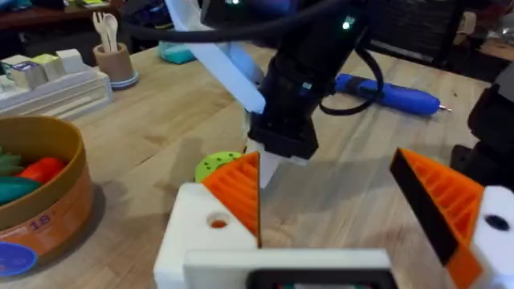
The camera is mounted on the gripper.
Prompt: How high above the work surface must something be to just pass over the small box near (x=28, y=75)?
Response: ~8.2 cm

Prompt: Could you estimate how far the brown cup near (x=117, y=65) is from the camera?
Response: ~54.1 cm

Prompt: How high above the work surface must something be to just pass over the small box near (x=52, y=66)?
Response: ~8.2 cm

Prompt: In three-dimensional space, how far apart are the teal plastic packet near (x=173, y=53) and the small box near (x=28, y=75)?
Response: ~29.6 cm

